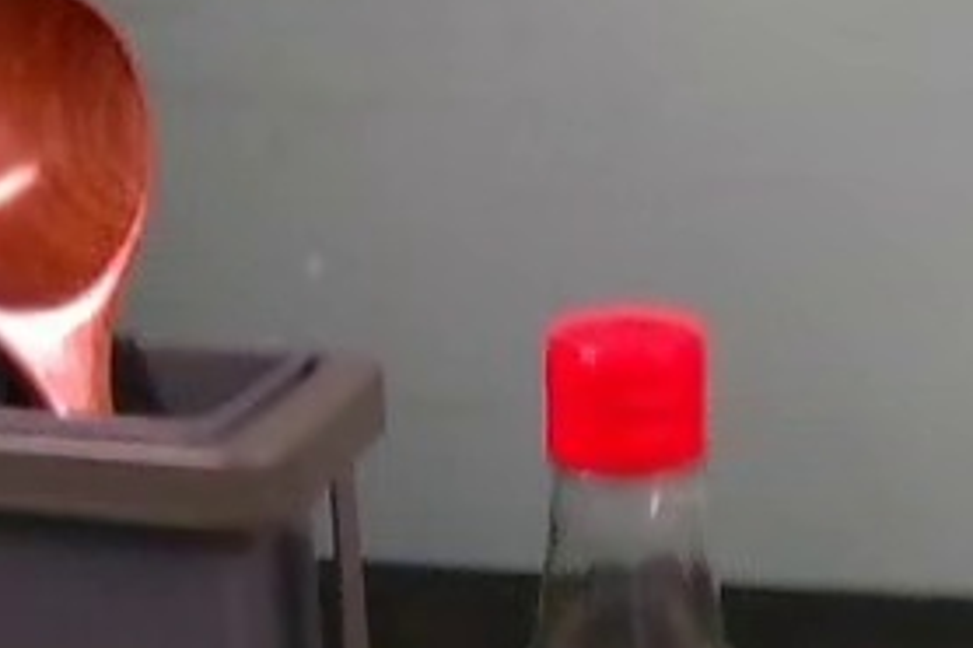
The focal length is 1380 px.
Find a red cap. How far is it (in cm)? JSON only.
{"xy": [628, 366], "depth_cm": 23.2}
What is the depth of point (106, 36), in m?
0.280
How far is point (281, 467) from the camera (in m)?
0.228
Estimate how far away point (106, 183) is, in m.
0.285
